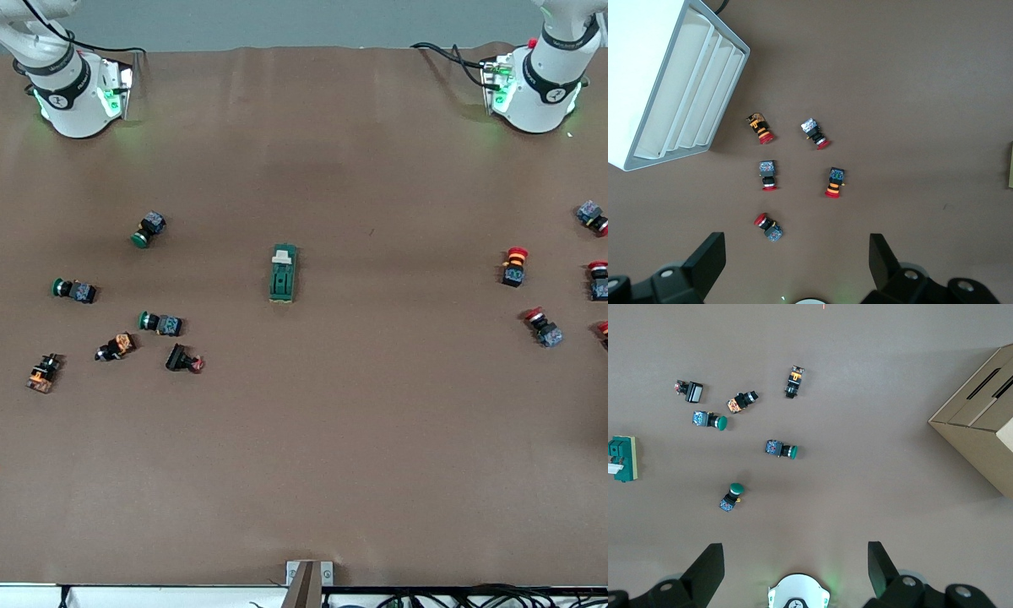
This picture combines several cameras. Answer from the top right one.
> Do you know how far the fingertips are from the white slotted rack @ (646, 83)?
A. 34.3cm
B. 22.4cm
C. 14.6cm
A
